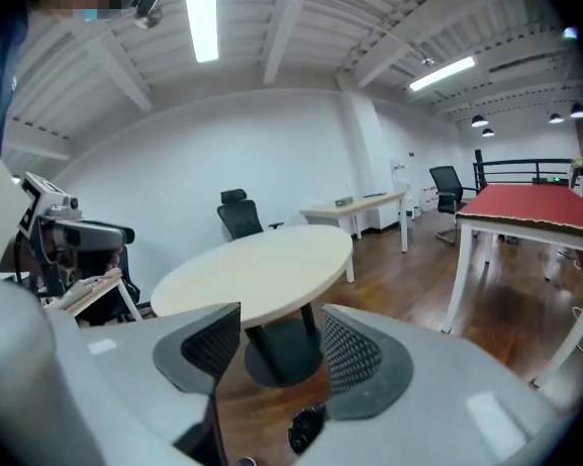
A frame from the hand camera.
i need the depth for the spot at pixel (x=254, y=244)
0.9 meters
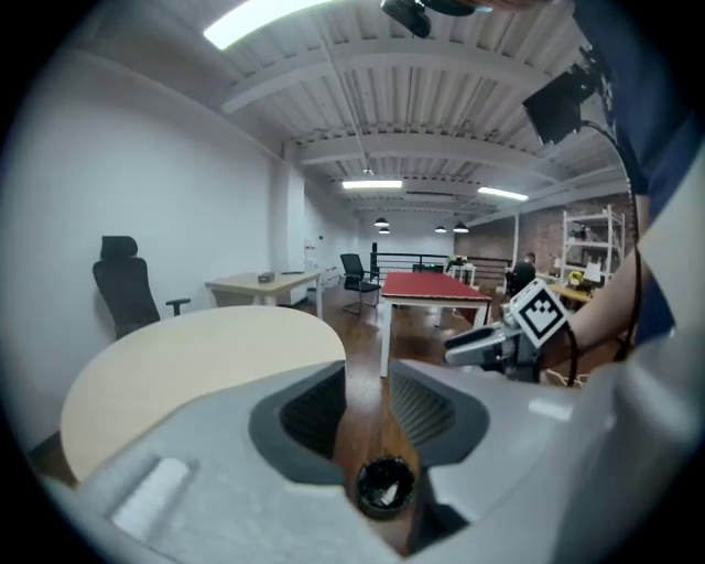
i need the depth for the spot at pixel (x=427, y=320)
2.2 meters
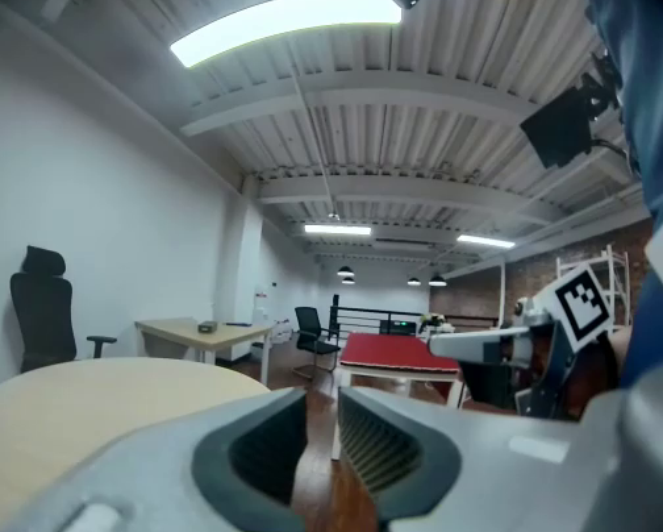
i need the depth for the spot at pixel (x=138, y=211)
1.2 meters
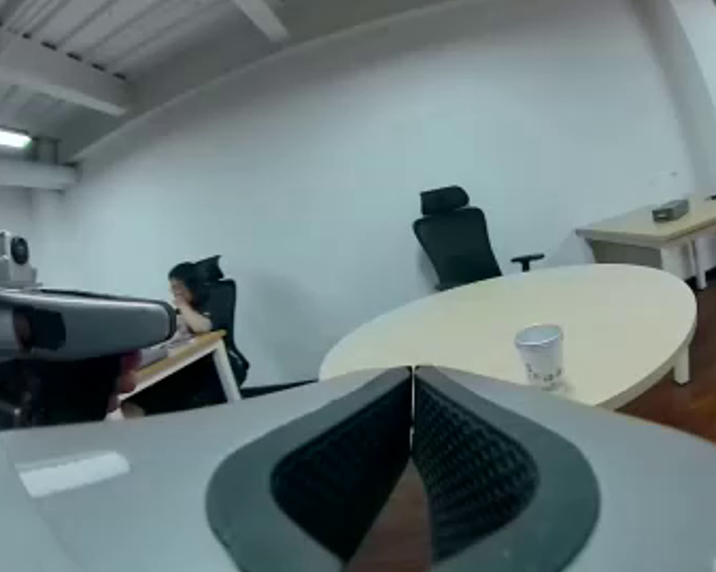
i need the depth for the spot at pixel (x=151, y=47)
1.9 meters
